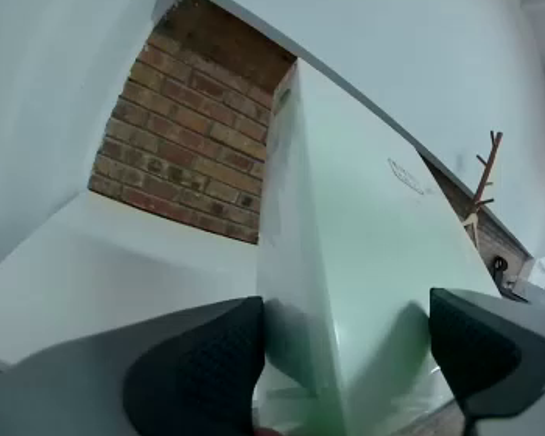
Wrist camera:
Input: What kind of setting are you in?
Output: Indoors, with an exposed brick wall
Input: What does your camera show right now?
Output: My two black gripper fingers are on either side of a large, pale, box-shaped object, with smooth white surfaces, brickwork and a brown branching wooden object beyond it.
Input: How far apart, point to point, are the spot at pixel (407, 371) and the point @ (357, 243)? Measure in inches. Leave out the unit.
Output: 2.1
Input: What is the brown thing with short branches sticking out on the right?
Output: A wooden stand or rack with pegs
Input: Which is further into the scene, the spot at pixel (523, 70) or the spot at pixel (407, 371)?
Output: spot at pixel (523, 70)
